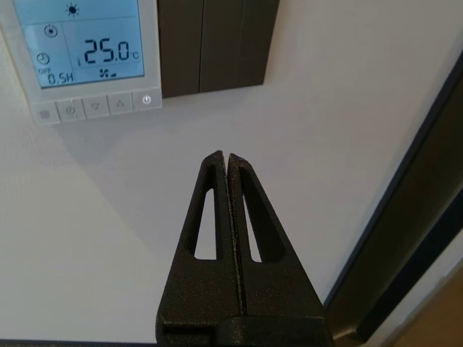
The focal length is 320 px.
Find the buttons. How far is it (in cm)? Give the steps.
Location: (96, 106)
Endpoints: (84, 109), (107, 105)
Apparent span = sqrt((107 - 84)^2 + (109 - 105)^2) = 23 px
Real span: about 1.5 cm
Depth = focal length * real span / apparent span = 320 * 1.5 / 23 = 20.9 cm
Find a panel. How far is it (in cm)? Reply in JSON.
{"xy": [80, 41], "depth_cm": 17.6}
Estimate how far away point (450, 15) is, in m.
0.277
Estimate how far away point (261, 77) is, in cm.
24.1
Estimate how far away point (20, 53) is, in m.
0.172
